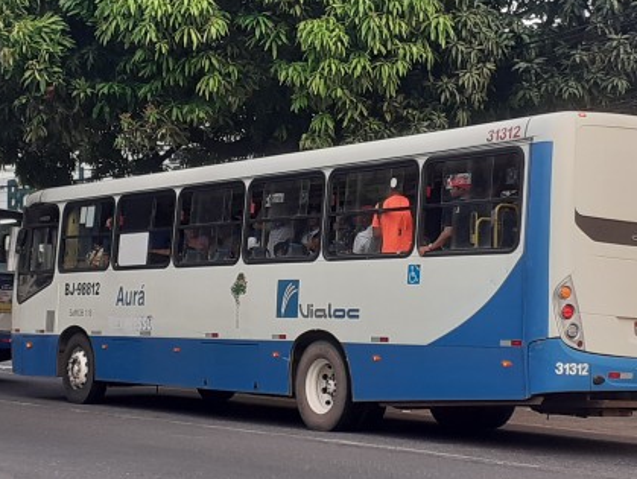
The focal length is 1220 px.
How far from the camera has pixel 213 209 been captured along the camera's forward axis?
1517cm

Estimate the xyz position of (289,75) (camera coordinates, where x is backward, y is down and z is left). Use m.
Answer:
(-16.04, -2.16, 0.38)

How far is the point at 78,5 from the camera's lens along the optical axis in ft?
55.0

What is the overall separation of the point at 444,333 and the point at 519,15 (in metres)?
7.53

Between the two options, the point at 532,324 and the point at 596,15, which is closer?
the point at 532,324

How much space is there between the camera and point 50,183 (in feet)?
69.8

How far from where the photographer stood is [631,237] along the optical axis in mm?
11398

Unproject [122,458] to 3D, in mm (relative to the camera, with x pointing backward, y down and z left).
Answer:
(-11031, 1958, 1754)

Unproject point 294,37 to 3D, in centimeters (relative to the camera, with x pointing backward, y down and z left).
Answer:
(-1635, -272, 33)

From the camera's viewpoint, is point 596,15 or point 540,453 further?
point 596,15

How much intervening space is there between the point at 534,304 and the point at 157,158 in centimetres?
969

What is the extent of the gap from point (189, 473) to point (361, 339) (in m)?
3.49

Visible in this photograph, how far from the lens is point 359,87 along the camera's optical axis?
16192 mm

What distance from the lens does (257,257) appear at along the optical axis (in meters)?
14.5

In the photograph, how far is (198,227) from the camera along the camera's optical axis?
15399 millimetres

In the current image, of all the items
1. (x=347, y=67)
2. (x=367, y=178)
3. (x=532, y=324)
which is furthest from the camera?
(x=347, y=67)

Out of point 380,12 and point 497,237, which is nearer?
point 497,237

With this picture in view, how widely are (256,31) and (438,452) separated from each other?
22.1 ft

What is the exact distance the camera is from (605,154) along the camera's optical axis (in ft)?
37.2

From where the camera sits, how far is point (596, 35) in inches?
680

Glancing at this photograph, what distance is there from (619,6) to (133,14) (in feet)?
22.3

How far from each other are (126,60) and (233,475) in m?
8.33

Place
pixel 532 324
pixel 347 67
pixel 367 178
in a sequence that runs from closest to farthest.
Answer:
pixel 532 324 → pixel 367 178 → pixel 347 67
